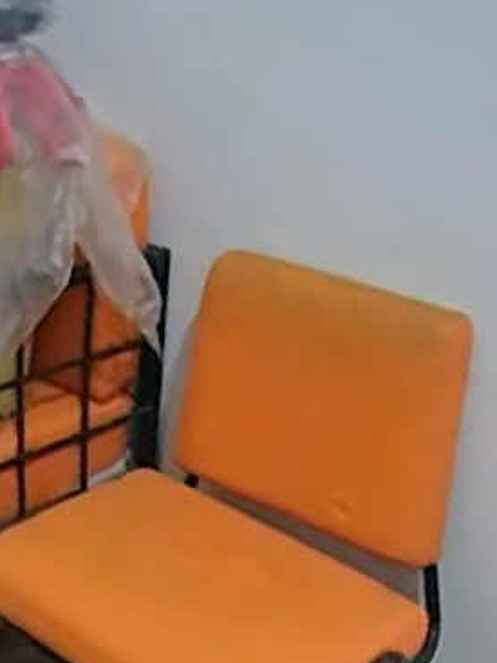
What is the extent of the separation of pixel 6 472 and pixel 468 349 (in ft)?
2.34

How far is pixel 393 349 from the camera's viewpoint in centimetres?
136.4

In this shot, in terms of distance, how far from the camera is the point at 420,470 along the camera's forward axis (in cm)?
140.3

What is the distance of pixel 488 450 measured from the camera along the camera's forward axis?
4.962ft

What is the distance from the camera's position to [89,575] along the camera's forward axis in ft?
4.47

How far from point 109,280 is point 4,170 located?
0.20m

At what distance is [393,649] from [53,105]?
769 mm

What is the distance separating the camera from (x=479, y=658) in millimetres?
1505

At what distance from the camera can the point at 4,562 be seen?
4.539 feet

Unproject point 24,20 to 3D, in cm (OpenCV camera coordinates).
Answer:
(-28.0, -38.2, 142.7)

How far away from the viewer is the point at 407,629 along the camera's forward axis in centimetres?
127.6

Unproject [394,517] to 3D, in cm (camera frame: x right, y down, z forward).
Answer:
(19.1, 24.4, 144.4)

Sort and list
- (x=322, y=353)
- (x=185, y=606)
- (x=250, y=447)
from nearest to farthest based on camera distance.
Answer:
1. (x=185, y=606)
2. (x=322, y=353)
3. (x=250, y=447)

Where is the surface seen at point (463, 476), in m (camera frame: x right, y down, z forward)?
(0.301, 0.204, 1.560)

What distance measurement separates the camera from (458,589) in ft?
5.18

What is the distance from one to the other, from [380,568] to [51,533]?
1.438ft

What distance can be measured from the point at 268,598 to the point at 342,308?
37.0cm

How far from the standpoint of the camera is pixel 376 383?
54.83 inches

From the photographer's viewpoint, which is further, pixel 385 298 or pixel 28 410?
pixel 28 410

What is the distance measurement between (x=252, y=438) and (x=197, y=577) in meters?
0.30

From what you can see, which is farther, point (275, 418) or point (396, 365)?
point (275, 418)

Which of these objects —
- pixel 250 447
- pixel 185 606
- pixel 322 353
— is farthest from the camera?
pixel 250 447

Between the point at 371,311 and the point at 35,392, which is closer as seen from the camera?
the point at 371,311
